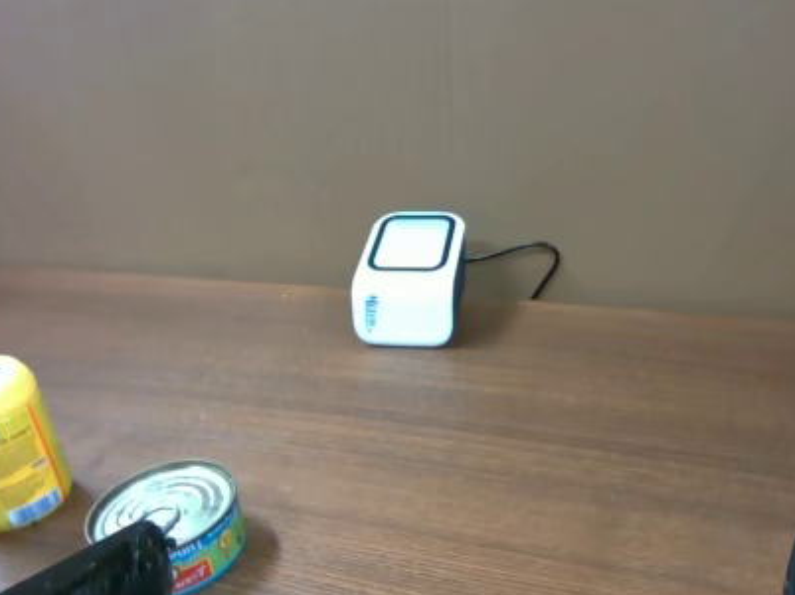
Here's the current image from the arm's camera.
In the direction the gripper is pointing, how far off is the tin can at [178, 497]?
19.7 cm

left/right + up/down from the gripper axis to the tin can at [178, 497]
16.1 cm to the left and 15.7 cm down

